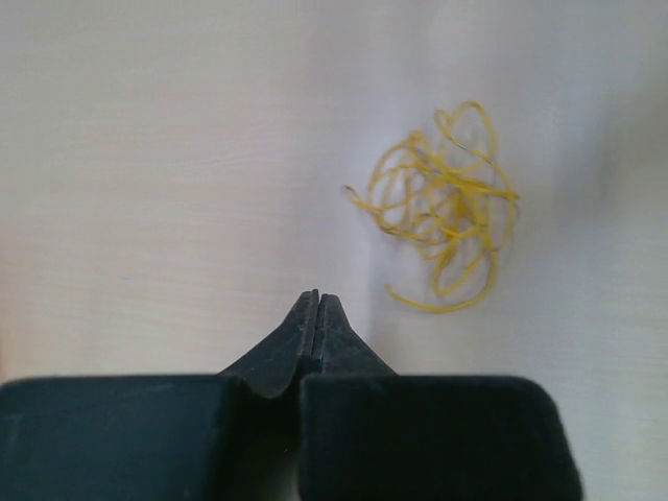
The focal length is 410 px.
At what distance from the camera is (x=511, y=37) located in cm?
21.7

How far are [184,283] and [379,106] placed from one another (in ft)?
0.51

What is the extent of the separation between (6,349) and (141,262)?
11.7 cm

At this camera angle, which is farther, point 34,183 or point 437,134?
point 34,183

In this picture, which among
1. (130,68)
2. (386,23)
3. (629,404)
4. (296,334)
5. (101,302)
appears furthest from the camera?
(130,68)

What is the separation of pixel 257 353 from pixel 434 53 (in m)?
0.20

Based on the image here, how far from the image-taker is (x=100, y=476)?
0.097 feet

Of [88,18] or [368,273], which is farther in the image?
[88,18]

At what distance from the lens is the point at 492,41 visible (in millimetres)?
220

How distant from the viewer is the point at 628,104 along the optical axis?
198mm

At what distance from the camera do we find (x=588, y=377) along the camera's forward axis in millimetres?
186

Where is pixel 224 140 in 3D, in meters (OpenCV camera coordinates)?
(-0.069, -0.072, 0.252)

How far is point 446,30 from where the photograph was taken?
22.7 cm

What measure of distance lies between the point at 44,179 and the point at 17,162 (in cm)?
3.1

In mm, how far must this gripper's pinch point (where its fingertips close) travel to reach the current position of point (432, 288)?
81

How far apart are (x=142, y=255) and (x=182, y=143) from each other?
7.5 cm

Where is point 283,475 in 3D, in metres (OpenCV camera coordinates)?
(-0.009, 0.036, 0.067)

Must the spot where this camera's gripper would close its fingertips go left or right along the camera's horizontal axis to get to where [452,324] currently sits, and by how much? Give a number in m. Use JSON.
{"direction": "right", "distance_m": 0.064}

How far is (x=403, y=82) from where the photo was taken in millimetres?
229

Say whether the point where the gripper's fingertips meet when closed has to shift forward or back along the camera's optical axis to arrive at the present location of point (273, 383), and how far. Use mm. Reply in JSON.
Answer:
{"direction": "back", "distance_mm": 77}

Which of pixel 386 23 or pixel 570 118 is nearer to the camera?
pixel 570 118

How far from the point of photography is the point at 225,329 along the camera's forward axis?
23.4 centimetres

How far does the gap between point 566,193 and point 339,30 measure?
6.26 inches

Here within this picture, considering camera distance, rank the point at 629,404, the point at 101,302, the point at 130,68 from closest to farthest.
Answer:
the point at 629,404 < the point at 101,302 < the point at 130,68

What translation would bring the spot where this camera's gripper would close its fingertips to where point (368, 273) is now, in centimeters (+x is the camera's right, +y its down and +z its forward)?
(2.3, -0.7, 6.8)

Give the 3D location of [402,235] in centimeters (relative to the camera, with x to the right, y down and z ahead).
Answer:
(3.4, -1.1, 21.6)

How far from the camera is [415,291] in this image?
21.1 centimetres
